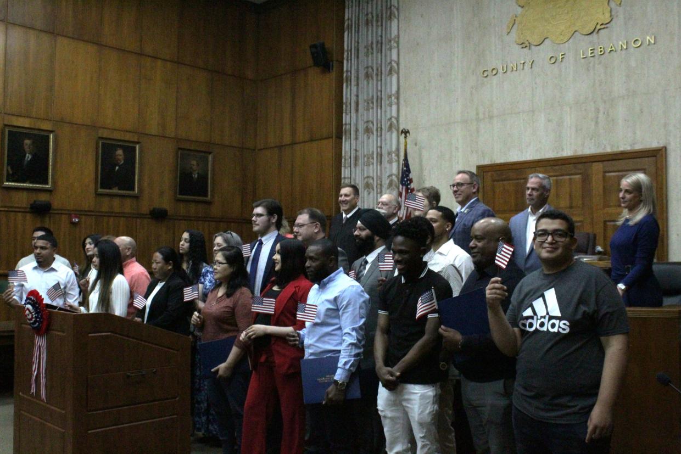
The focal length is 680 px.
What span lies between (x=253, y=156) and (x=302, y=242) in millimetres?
6957

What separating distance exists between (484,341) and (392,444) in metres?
0.74

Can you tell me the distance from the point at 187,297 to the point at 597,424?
2.75 metres

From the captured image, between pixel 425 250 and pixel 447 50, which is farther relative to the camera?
pixel 447 50

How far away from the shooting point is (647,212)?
405 cm

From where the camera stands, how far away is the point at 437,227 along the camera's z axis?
3.93 metres

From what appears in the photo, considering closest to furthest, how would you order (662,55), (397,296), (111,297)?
1. (397,296)
2. (111,297)
3. (662,55)

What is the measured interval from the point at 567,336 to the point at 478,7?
6862mm

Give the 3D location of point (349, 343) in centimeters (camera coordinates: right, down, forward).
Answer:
(4, 59, 340)

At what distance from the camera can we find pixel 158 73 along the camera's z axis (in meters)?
9.73

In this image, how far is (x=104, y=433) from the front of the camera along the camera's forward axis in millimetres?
3680

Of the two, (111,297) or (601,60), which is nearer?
(111,297)

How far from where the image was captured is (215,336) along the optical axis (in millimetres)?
4149

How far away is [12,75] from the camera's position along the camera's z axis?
27.4ft

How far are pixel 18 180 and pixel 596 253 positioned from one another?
22.3 feet

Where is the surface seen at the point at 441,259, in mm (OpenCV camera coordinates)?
(565, 184, 3768)

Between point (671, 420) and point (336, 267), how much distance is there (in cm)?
195

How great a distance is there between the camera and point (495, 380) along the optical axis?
292cm

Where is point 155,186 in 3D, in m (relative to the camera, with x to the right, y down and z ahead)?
(-2.64, -0.57, 9.63)

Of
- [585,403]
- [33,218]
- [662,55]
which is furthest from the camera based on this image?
[33,218]

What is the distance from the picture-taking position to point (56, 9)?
8757mm

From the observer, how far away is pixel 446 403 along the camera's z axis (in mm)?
3328

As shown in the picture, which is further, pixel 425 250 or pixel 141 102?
pixel 141 102
